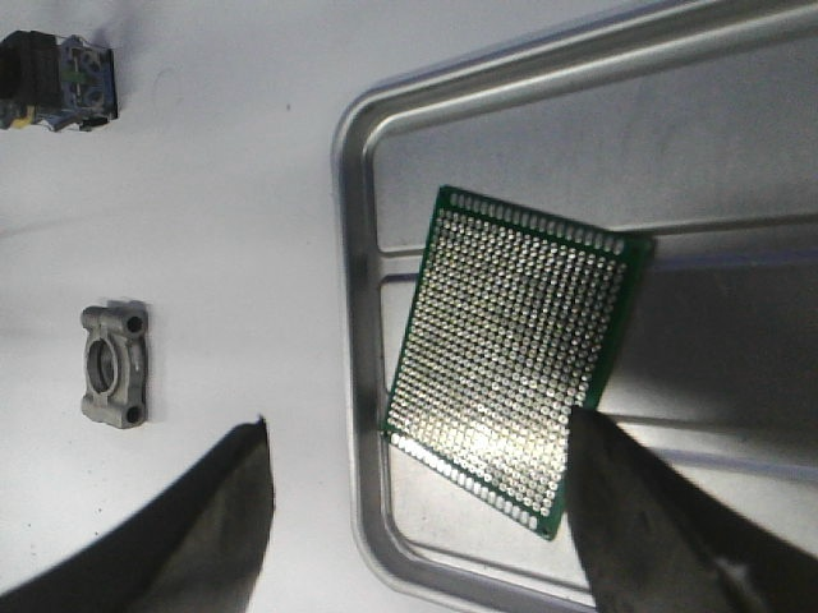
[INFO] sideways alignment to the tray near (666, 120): 5.5 cm to the right
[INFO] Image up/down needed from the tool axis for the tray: Up
